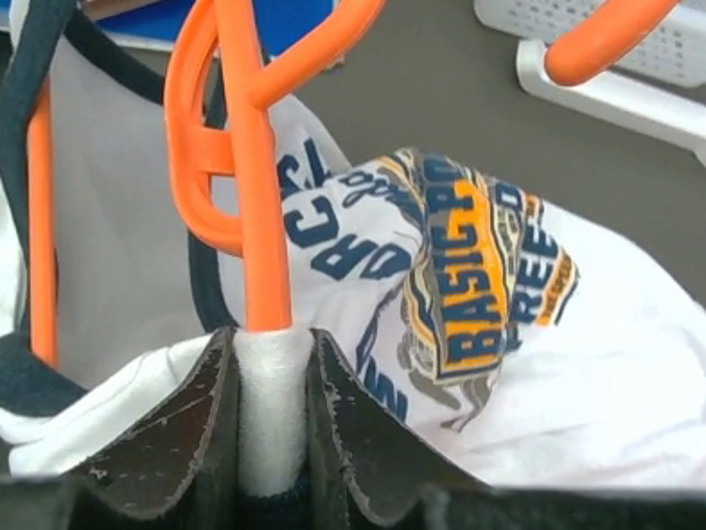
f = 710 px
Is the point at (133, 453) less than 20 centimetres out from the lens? yes
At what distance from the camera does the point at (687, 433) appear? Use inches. Looks like 15.6 inches.
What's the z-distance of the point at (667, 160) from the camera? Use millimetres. Somewhere near 553 millimetres.
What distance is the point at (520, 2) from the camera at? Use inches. About 19.6 inches.
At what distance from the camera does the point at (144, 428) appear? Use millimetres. 92 millimetres from the camera.
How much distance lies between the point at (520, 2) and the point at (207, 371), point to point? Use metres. approx 0.452 metres
